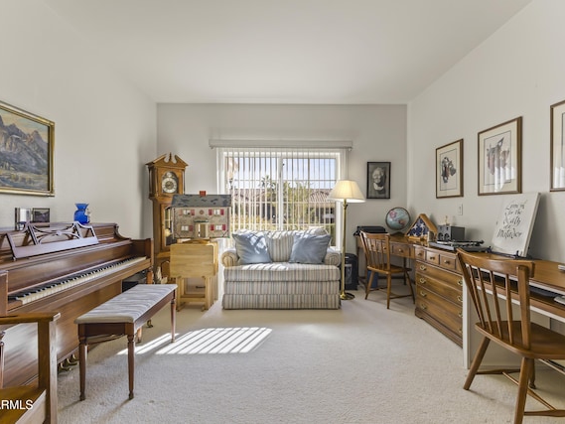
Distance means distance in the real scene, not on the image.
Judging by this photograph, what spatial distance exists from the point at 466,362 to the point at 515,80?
90.1 inches

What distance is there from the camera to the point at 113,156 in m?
3.24

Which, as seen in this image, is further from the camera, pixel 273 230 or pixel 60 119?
pixel 273 230

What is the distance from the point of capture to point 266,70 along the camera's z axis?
331cm

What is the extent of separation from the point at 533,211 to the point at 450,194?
47.1 inches

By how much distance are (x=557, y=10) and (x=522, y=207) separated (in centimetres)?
140

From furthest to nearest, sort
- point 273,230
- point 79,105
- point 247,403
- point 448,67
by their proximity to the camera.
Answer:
point 273,230, point 448,67, point 79,105, point 247,403

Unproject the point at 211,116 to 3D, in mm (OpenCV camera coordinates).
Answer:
(-1076, -1435, 4323)

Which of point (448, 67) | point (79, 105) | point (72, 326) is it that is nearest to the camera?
point (72, 326)

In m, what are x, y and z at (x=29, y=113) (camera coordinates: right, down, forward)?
(-1.86, -0.72, 2.10)

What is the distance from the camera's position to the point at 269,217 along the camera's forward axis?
4.42 m

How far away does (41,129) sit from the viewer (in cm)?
222

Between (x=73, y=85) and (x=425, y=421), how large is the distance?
3.67 metres

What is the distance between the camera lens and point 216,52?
2.91 meters

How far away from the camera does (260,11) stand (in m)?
2.31

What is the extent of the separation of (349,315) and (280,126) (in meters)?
2.82

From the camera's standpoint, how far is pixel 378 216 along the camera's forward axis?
176 inches

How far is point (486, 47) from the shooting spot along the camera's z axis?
274cm

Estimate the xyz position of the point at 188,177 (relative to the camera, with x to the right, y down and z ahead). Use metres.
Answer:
(-1.43, -0.53, 4.35)

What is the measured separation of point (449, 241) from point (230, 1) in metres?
2.84

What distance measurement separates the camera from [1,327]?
1.26m

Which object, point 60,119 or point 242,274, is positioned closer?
point 60,119

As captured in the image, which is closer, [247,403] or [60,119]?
[247,403]
